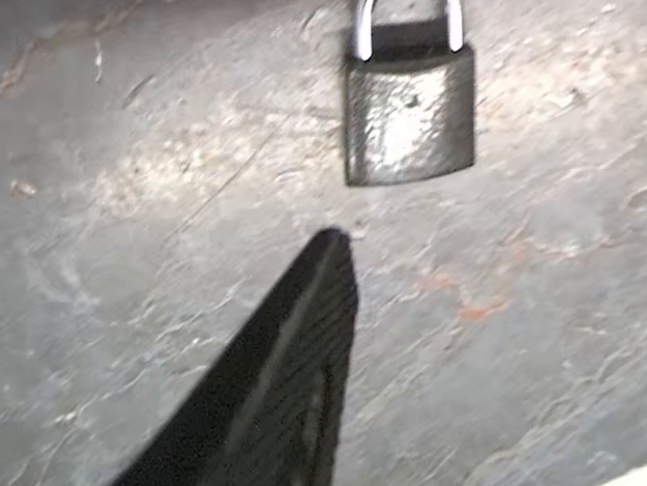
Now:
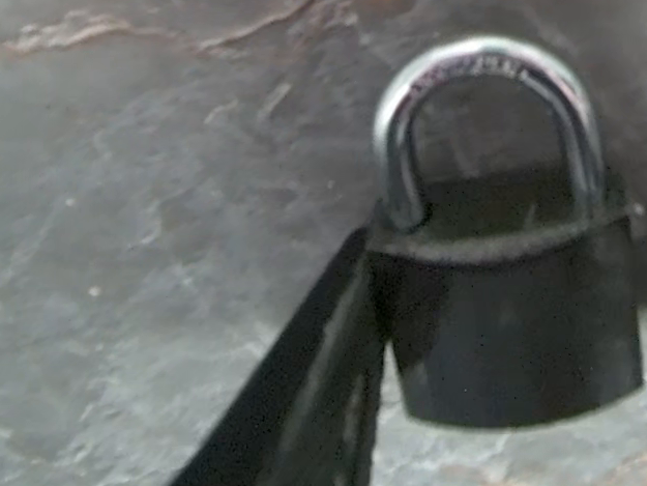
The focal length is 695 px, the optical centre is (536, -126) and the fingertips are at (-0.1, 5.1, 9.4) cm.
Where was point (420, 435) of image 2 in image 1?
[378, 238]
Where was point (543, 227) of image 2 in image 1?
[435, 56]
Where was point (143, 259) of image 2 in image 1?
[219, 137]
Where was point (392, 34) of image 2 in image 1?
out of view
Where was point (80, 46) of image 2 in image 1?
out of view
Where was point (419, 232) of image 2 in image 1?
[371, 61]
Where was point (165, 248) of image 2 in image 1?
[234, 126]
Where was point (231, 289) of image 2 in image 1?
[272, 151]
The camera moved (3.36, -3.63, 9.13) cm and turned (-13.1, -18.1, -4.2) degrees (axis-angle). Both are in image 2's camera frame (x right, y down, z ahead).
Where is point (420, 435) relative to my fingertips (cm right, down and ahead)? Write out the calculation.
Match in image 1: (378, 238)
Lens distortion: small
Without the rotation = (378, 238) rotated by (13.1, 18.1, 4.2) degrees = (587, 44)
Shift in y = 44 − 435 = -391 px
Pixels from centre = 44 − (-126) = 170 px
Depth = (focal length × move down − pixels from centre × move ahead) / shift = (695 × (-3.63) − 170 × 9.13) / (-391) = (-2522.85 − 1552.1) / (-391) = -4074.95 / (-391) = 10.4 cm
Right of the camera ≈ -1.7 cm
Down from the camera ≈ 7.9 cm
Offset = (right, down, depth) − fingertips = (-1.7, 7.9, 10.4) − (-0.1, 5.1, 9.4) = (-1.6, 2.8, 1.0) cm
Between the fingers? no
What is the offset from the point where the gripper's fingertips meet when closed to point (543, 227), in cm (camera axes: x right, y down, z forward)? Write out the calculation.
Match in image 1: (435, 56)
Lens distortion: small
Without the rotation = (435, 56) rotated by (13.1, 18.1, 4.2) degrees = (650, -107)
Shift in y = -107 − 227 = -334 px
Pixels from centre = -107 − (-126) = 19 px
Depth = (focal length × move down − pixels from centre × move ahead) / shift = (695 × (-3.63) − 19 × 9.13) / (-334) = (-2522.85 − 173.47) / (-334) = -2696.32 / (-334) = 8.1 cm
Right of the camera ≈ 0.1 cm
Down from the camera ≈ 3.8 cm
Offset = (right, down, depth) − fingertips = (0.1, 3.8, 8.1) − (-0.1, 5.1, 9.4) = (0.2, -1.3, -1.3) cm
Between the fingers? maybe
